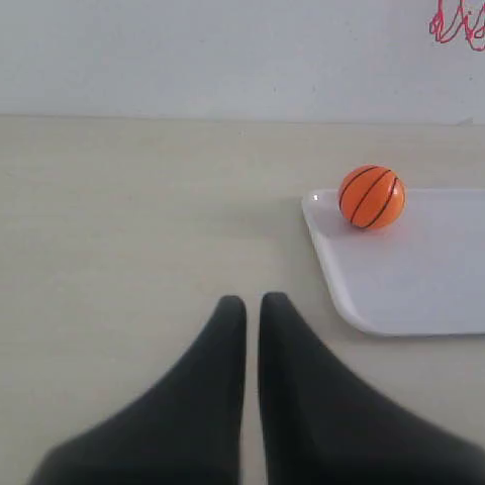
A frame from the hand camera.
Q1. fingers to the orange ball how far
Give it in centimeters. Return JSON.
A1. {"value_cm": 33}

Q2. How far are the pincers' tips from the tray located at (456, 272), in centimeters? Return JSON.
A2. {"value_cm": 35}

